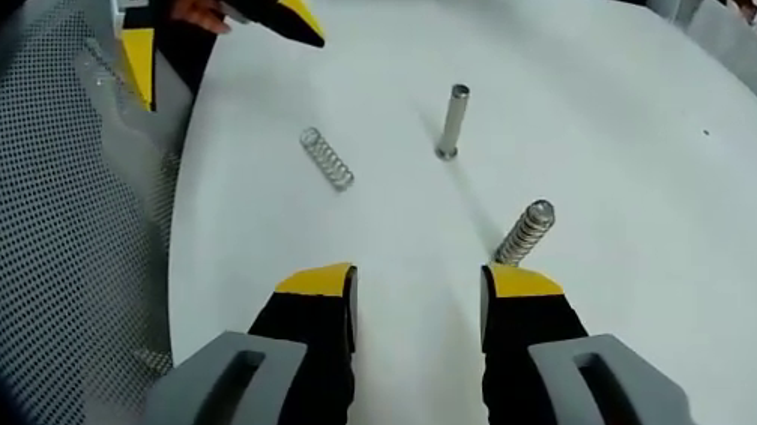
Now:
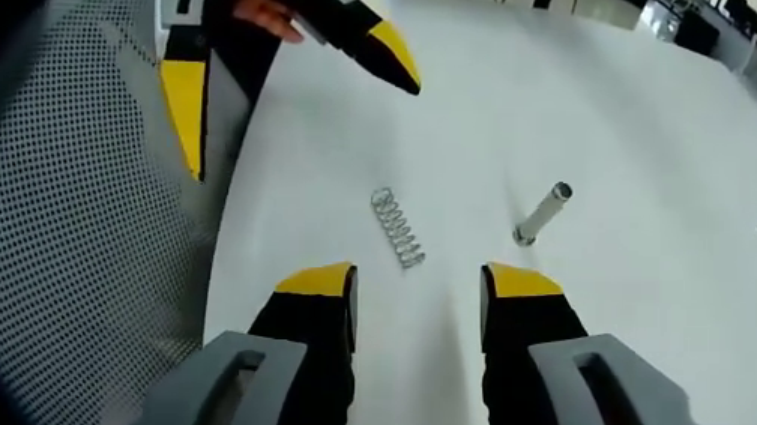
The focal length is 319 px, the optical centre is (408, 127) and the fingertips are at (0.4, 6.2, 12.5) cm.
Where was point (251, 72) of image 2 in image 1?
[191, 69]
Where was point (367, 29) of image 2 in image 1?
[276, 0]
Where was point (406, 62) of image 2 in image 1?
[309, 20]
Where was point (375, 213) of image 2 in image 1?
[306, 152]
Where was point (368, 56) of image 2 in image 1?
[280, 22]
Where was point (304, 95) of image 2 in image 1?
[237, 77]
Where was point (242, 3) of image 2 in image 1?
[178, 4]
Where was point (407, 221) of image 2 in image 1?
[337, 154]
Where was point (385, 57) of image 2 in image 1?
[292, 20]
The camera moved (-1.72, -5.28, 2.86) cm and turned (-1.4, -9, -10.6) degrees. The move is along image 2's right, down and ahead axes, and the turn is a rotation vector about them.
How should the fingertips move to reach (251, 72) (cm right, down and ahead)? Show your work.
In image 1: (191, 69)
Lens distortion: too large to triangulate
Depth by eye ≈ 27.1 cm
Right of the camera ≈ -14.7 cm
Down from the camera ≈ -5.2 cm
From the fingertips = (right, down, depth) - fingertips = (-14.7, -5.2, 27.1) - (0.4, 6.2, 12.5) = (-15.1, -11.4, 14.6) cm
Between the fingers? no
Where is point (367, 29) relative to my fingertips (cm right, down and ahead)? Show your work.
In image 1: (276, 0)
Lens distortion: too large to triangulate
Depth by eye ≈ 18.2 cm
Right of the camera ≈ -2.4 cm
Down from the camera ≈ -5.8 cm
From the fingertips = (right, down, depth) - fingertips = (-2.4, -5.8, 18.2) - (0.4, 6.2, 12.5) = (-2.8, -12.0, 5.7) cm
Between the fingers? no
